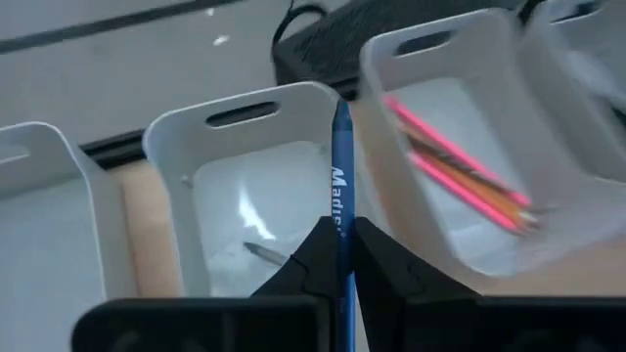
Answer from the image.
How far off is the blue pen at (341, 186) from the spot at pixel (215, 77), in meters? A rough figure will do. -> Approx. 1.26 meters.
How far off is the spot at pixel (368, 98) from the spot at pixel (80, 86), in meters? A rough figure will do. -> Approx. 1.36 meters.
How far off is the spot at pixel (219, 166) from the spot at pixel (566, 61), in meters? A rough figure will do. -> Approx. 0.30 meters.
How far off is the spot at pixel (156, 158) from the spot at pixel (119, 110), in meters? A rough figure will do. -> Approx. 1.17 meters.
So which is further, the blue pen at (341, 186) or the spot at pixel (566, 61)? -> The spot at pixel (566, 61).
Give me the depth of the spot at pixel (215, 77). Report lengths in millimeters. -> Approx. 1231 millimeters.
